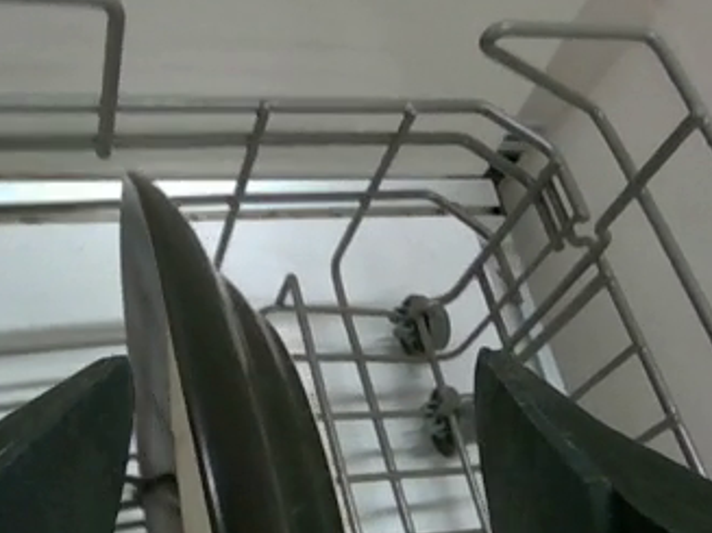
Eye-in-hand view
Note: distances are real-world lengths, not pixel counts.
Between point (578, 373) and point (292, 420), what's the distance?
Around 34.9 cm.
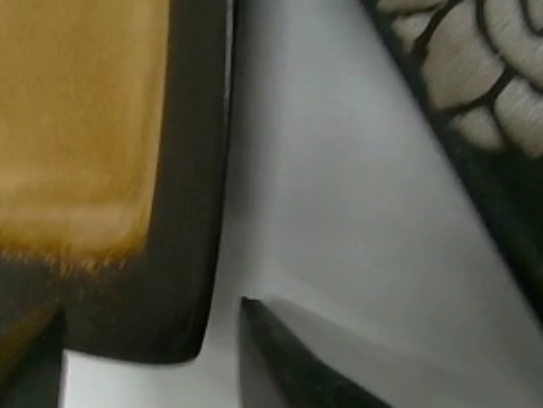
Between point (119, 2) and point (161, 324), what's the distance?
Around 7.8 cm.
